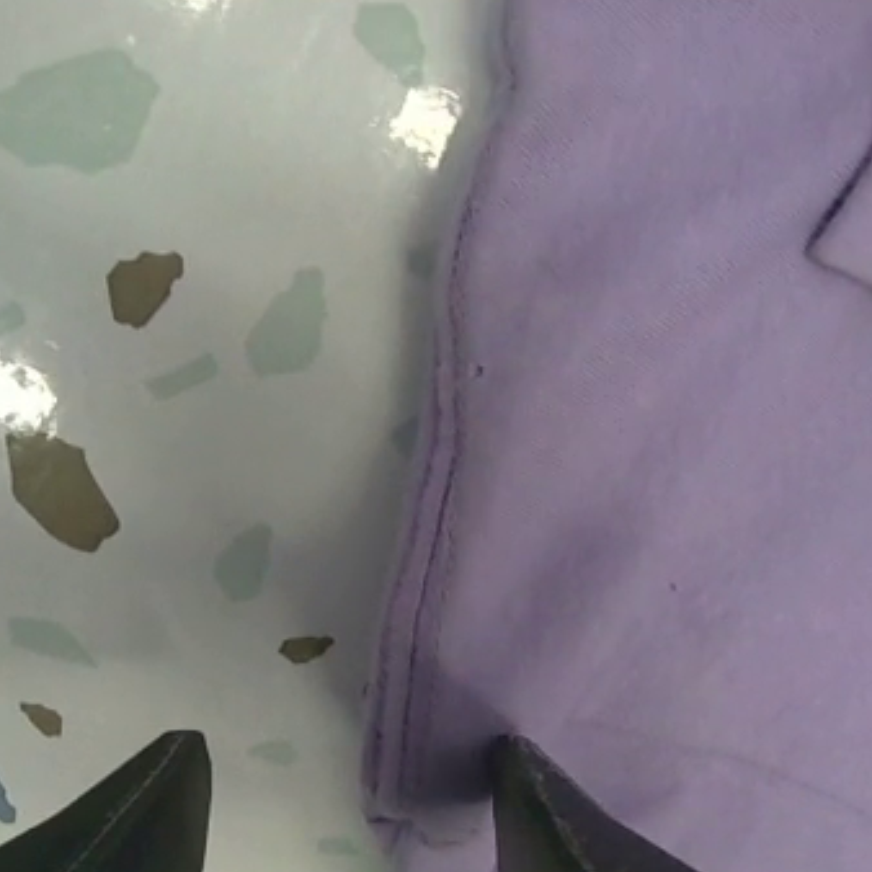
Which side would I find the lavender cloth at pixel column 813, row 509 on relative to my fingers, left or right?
Right
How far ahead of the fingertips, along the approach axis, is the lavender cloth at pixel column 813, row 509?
About 4.3 cm
